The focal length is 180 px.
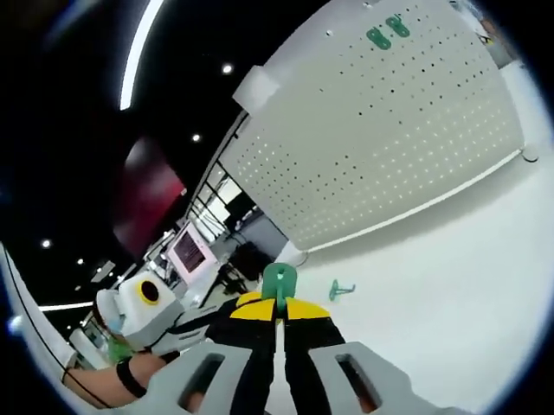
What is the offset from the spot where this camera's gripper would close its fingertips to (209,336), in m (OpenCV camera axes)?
(-0.063, 0.035, -0.023)

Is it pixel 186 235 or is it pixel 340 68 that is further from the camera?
pixel 186 235

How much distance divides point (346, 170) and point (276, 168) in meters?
0.166

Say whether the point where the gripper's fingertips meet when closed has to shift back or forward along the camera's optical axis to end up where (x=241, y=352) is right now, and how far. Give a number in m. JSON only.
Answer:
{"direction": "back", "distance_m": 0.075}

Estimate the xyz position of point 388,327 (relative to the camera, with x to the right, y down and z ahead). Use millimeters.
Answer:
(147, 155, 181)

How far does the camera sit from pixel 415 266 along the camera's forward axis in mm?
224

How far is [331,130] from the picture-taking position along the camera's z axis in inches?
12.36

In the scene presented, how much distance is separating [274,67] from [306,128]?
9.488 feet

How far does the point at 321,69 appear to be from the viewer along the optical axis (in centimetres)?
24.6

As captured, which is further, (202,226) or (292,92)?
(202,226)

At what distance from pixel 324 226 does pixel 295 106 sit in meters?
0.298

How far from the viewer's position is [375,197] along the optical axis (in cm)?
35.0

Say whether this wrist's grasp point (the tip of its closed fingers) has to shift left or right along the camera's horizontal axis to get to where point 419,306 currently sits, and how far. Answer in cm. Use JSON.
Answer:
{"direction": "right", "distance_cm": 17.4}

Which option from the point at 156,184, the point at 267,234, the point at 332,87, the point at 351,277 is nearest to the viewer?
the point at 332,87

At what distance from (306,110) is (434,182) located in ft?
0.959

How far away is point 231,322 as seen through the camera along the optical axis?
7.3 cm

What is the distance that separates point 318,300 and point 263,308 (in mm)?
291

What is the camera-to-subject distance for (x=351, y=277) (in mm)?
329

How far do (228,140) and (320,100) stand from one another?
4255mm

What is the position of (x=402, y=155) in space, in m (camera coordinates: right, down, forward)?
(0.227, -0.108, 0.270)

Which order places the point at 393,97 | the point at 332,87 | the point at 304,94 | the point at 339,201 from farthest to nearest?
the point at 339,201 > the point at 304,94 > the point at 332,87 > the point at 393,97

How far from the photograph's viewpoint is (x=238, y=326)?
0.071 metres

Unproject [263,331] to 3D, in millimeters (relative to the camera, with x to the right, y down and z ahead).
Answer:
(-7, 54, 70)

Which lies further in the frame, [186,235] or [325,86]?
[186,235]

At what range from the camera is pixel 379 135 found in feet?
0.898

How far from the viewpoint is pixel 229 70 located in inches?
75.02

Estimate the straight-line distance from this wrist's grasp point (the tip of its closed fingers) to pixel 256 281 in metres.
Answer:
2.897
